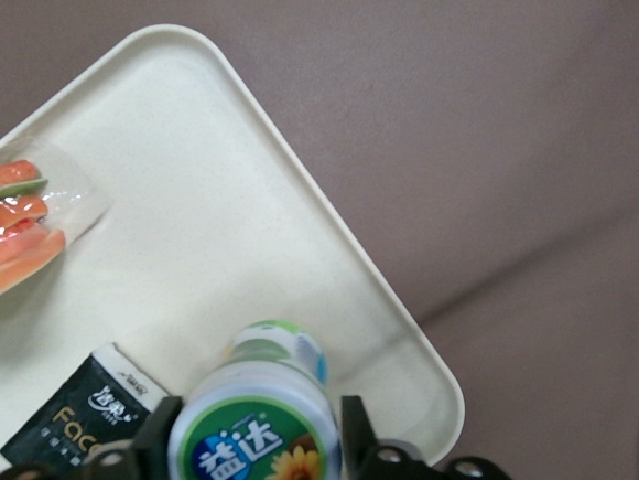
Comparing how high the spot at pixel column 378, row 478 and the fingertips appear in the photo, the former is lower.
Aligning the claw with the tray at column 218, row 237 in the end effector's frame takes 2.9 cm to the left and 5.9 cm up.
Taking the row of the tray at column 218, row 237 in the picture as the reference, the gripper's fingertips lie below it.
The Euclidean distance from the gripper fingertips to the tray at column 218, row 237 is 10.0 cm.
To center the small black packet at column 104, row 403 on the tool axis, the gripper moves 8.2 cm to the left and 2.0 cm down.
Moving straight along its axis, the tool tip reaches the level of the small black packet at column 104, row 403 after 4.8 cm.
